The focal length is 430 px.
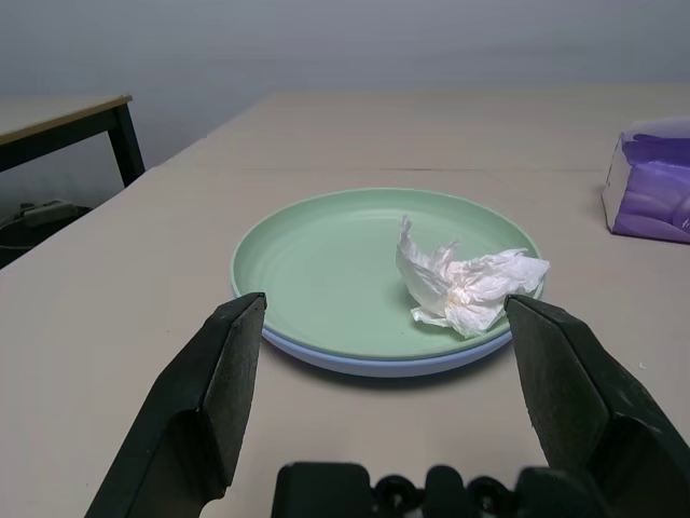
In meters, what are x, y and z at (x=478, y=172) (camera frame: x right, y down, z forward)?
(0.146, -0.098, 0.464)

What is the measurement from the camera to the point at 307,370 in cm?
22.3

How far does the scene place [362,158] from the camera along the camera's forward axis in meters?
0.528

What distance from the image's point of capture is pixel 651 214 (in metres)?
0.309

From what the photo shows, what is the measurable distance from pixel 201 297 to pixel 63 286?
0.112 metres

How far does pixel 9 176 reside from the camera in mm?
1674

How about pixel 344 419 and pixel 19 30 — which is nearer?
pixel 344 419

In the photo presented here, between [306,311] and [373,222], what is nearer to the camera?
[306,311]

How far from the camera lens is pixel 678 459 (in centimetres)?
6.3

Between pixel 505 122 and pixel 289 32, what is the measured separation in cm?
83.7

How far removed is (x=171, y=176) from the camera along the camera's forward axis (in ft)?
1.684

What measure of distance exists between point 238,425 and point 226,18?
4.575ft

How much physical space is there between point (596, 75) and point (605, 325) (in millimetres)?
1181

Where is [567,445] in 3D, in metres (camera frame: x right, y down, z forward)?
(0.044, 0.036, 0.082)

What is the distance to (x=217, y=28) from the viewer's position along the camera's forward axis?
49.09 inches

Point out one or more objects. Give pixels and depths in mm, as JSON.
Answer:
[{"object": "crumpled white tissue", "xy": [463, 284], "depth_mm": 220}]

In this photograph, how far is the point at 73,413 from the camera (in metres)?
0.204

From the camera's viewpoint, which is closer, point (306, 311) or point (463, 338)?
point (463, 338)
